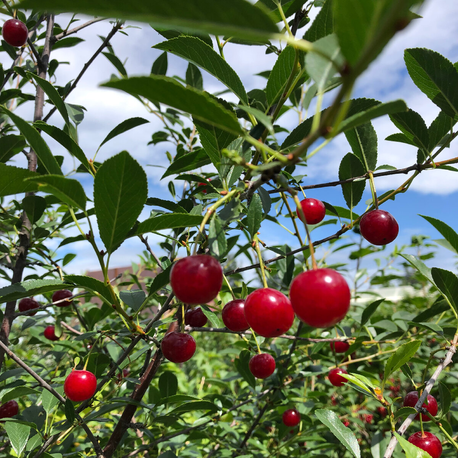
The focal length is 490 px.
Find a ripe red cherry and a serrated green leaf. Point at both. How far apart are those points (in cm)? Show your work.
Ripe red cherry: at (320, 297), depth ~ 16.1 cm
Serrated green leaf: at (118, 197), depth ~ 19.1 cm
Difference across the image ~ 8.1 cm
Depth difference = 19.1 - 16.1 = 3.0 cm
Distance = sqrt(difference across the image**2 + depth difference**2) = sqrt(8.1**2 + 3.0**2) = 8.6 cm
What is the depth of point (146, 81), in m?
0.141
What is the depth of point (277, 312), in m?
0.185
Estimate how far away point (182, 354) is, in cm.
26.0
